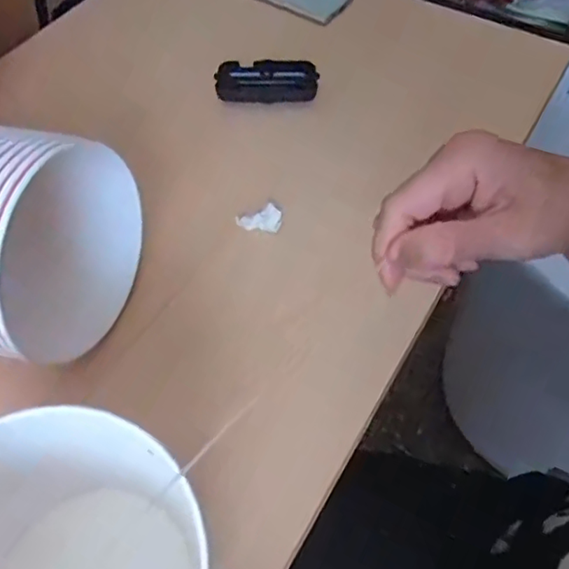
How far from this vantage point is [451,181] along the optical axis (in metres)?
0.283

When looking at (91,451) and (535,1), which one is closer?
(91,451)

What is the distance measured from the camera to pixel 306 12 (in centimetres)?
70.3

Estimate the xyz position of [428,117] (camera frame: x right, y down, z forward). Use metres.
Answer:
(0.188, -0.219, 0.731)

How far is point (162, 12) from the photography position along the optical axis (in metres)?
0.722

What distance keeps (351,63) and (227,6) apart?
18.3 centimetres

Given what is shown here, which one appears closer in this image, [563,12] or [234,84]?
[234,84]

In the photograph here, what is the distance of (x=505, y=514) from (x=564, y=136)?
503 millimetres

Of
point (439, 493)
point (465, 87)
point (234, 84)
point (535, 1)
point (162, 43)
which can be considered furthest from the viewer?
point (535, 1)

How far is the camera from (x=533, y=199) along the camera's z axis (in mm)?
282

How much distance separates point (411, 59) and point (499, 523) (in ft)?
1.686

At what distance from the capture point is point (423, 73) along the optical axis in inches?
26.79

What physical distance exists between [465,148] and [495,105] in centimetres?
44.4

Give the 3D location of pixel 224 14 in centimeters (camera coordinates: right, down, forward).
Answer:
(-8.0, -35.9, 72.9)

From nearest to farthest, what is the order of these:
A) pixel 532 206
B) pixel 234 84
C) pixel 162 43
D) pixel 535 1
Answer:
pixel 532 206 < pixel 234 84 < pixel 162 43 < pixel 535 1

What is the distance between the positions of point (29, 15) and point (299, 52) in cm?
37.3

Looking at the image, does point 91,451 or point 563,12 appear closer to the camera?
point 91,451

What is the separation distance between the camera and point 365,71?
71.2 centimetres

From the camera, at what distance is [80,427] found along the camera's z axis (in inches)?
11.61

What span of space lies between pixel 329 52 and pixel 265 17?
96 mm

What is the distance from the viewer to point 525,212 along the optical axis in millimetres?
282

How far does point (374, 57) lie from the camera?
0.699 metres

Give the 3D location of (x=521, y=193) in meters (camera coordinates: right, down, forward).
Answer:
(0.118, -0.046, 0.282)
